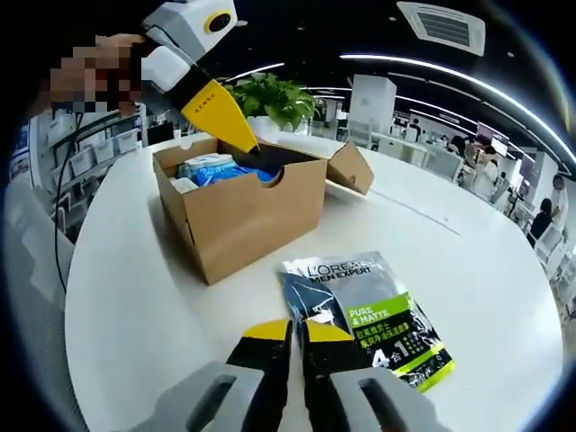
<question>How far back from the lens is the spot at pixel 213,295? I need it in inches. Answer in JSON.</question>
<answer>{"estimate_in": 5.9}</answer>
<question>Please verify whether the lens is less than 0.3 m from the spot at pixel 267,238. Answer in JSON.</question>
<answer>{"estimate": true}</answer>
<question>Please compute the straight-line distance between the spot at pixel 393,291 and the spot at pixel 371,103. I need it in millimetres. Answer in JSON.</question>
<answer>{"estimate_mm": 5489}</answer>
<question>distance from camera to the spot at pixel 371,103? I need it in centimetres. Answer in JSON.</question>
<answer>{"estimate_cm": 397.3}</answer>
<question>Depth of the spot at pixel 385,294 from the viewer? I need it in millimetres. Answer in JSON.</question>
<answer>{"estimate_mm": 160}</answer>
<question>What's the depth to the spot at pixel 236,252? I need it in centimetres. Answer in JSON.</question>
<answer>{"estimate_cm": 16.2}</answer>
